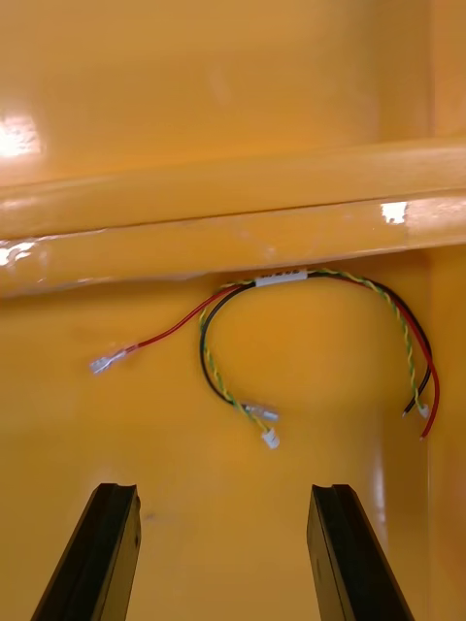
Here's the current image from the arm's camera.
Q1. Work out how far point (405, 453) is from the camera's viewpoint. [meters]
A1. The depth is 0.194 meters.

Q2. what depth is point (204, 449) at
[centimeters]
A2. It's 19.2 centimeters away.

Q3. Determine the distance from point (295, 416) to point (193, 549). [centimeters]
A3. ~9.2 centimeters

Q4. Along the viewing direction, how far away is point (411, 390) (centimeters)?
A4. Around 18.8 centimeters.

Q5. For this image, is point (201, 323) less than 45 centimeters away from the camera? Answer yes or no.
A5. yes

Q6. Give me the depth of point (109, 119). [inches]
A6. Estimated at 6.5 inches.

